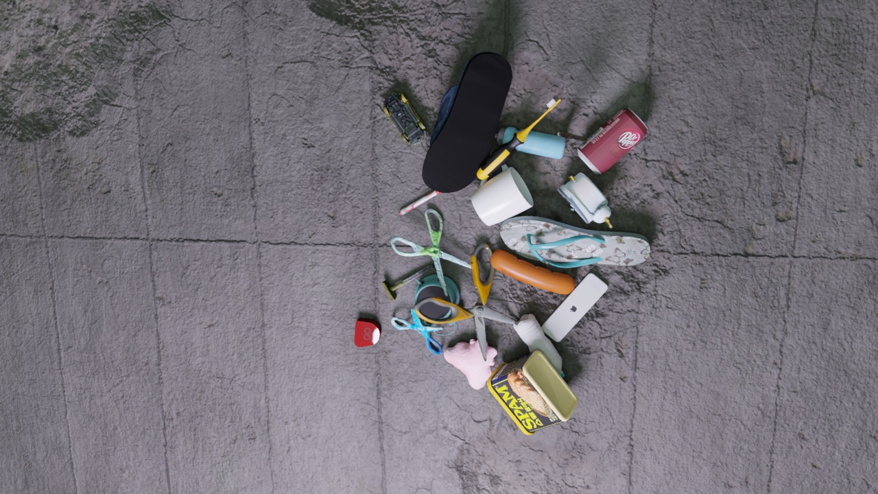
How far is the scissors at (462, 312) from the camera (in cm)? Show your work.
Edges: (420, 318), (492, 251)
Real size across the view ≈ 18.4 cm
Size in pixels = sqrt((492 - 420)^2 + (318 - 251)^2) = 98 px
Focal length ≈ 630 px
Distance from the camera = focal length * real size / size in pixels = 630 * 18.4 / 98 = 118.3 cm
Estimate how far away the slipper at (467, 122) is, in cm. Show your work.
Edges: (488, 52), (446, 192)
Real size across the view ≈ 26.3 cm
Size in pixels = sqrt((488 - 446)^2 + (192 - 52)^2) = 146 px
Distance from the camera = focal length * real size / size in pixels = 630 * 26.3 / 146 = 113.5 cm
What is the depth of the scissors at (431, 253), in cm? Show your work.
Edges: (439, 212), (439, 286)
Real size across the view ≈ 14.0 cm
Size in pixels = 286 - 212 = 74 px
Distance from the camera = focal length * real size / size in pixels = 630 * 14.0 / 74 = 119.2 cm
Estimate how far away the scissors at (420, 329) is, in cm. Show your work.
Edges: (393, 316), (442, 350)
Real size across the view ≈ 11.7 cm
Size in pixels = sqrt((442 - 393)^2 + (350 - 316)^2) = 60 px
Distance from the camera = focal length * real size / size in pixels = 630 * 11.7 / 60 = 122.8 cm
